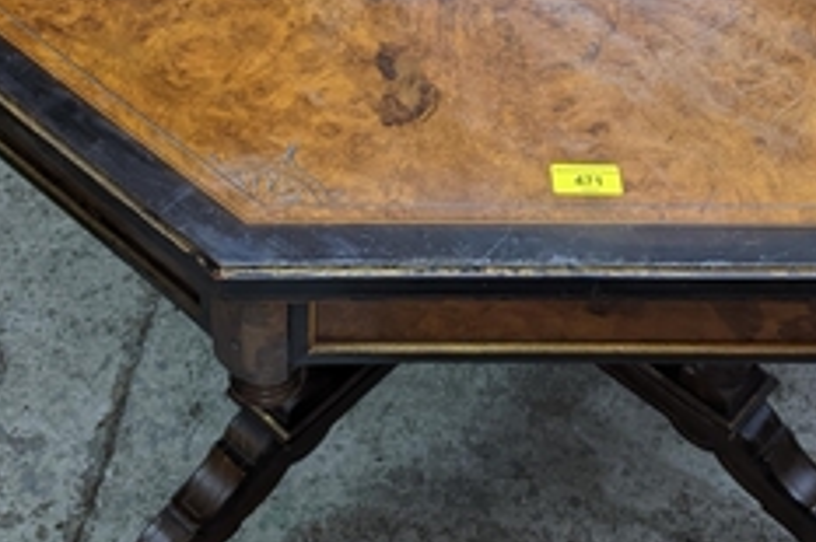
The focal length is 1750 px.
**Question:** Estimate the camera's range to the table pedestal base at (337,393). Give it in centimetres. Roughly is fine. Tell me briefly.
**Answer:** Roughly 150 centimeters.

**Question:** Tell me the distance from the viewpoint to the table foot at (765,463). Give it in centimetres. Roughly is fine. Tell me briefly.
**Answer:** Roughly 151 centimeters.

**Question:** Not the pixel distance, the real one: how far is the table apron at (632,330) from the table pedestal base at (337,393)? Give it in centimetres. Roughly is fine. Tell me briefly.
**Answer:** About 38 centimeters apart.

